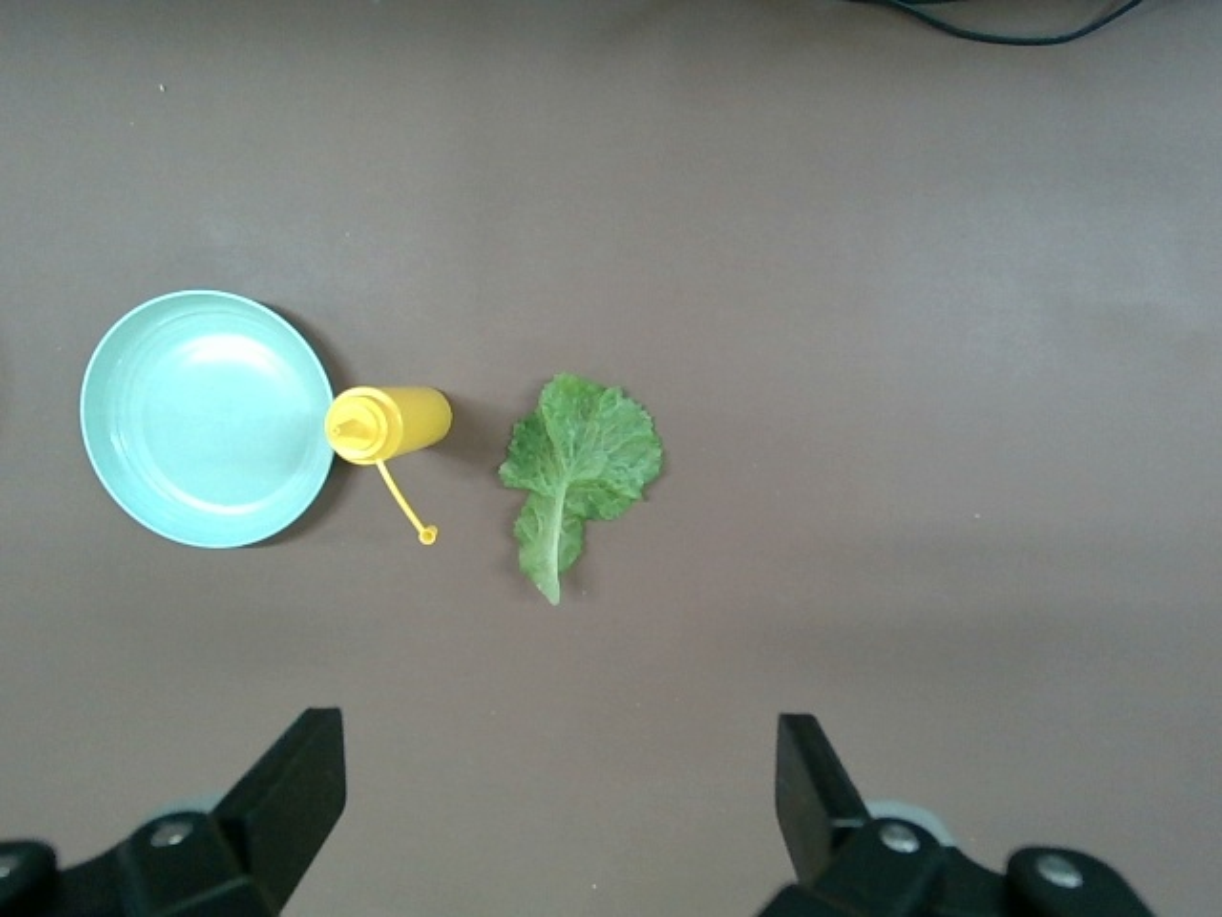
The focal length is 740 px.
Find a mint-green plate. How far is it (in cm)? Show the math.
Position in the image: (205, 392)
Opposite edges: (207, 291), (207, 547)
Span in pixels = 547 − 291 = 256 px
Real span ≈ 19.8 cm
Depth = focal length × real span ÷ span in pixels = 740 × 19.8 ÷ 256 = 57.2 cm
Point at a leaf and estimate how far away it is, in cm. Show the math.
Position in the image: (587, 447)
Opposite edges: (517, 537), (629, 397)
Span in pixels = √((629 − 517)² + (537 − 397)²) = 179 px
Real span ≈ 14.2 cm
Depth = focal length × real span ÷ span in pixels = 740 × 14.2 ÷ 179 = 58.7 cm
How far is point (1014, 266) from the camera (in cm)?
56.5
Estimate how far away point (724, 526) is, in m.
0.593
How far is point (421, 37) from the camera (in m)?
0.551
